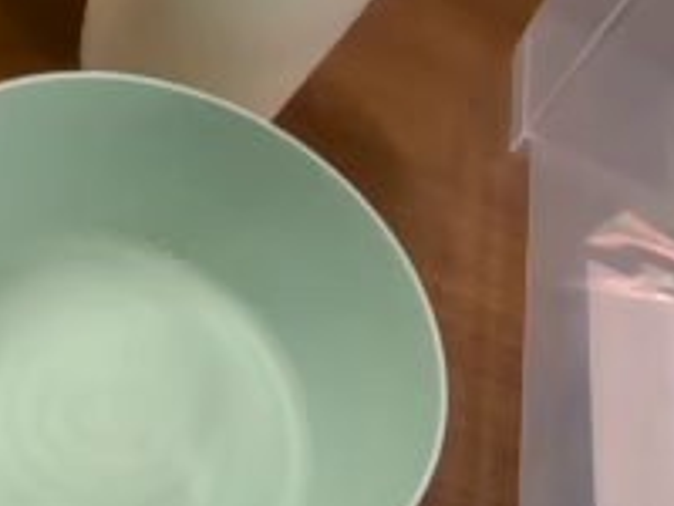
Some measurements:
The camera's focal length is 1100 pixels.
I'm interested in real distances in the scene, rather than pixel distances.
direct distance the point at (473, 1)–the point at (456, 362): 164 millimeters
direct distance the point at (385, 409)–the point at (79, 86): 94 millimeters
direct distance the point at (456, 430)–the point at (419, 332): 55 millimeters
